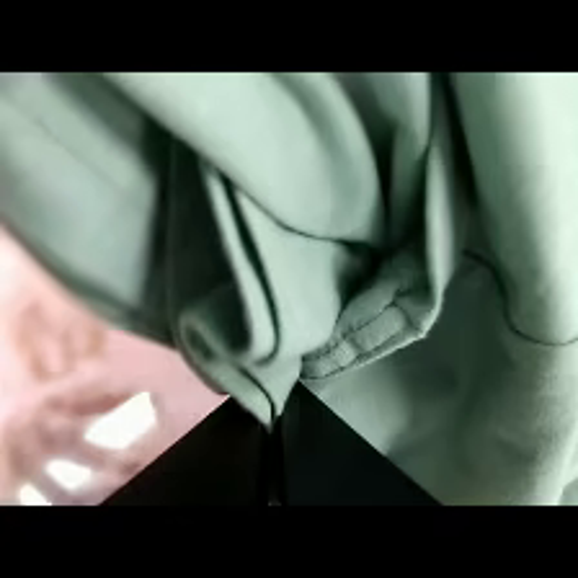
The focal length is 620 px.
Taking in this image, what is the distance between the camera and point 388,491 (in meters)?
0.10
